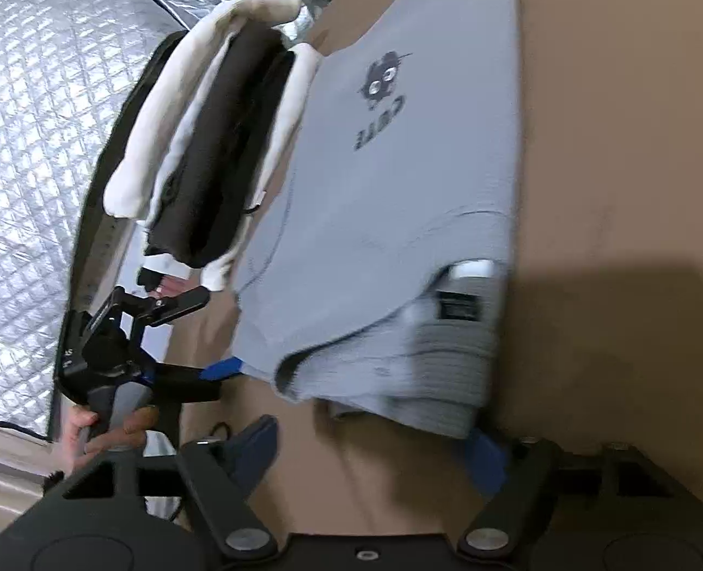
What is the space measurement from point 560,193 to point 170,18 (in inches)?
45.78

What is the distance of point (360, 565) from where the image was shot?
0.049 metres

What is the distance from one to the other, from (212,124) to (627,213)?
0.467 meters

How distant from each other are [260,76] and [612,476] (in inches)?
21.59

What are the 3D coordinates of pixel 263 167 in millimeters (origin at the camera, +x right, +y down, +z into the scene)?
(-113, -154, 499)

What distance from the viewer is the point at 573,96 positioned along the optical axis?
132 mm

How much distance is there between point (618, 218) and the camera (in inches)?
4.17

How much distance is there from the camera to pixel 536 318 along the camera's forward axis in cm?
12.5

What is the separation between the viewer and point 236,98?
46.0 centimetres

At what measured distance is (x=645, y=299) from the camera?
9.4cm

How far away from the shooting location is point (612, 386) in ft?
0.314

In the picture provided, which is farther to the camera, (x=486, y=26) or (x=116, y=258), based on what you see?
(x=116, y=258)

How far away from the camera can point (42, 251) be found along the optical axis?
2.761ft

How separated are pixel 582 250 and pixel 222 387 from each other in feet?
1.143

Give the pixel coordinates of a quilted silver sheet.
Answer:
(19, 143)

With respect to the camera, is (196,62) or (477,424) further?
(196,62)

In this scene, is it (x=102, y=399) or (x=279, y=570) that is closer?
(x=279, y=570)

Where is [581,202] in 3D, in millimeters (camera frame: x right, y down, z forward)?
(78, -31, 120)
